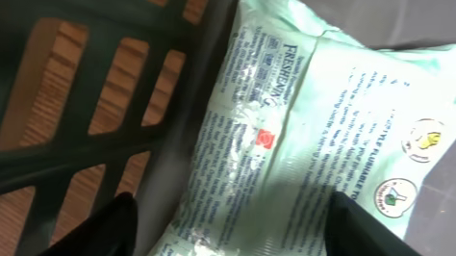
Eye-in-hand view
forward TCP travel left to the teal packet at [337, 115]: 1.1 centimeters
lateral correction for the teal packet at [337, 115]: right
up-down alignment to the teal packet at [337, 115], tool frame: up: 2.7 centimeters
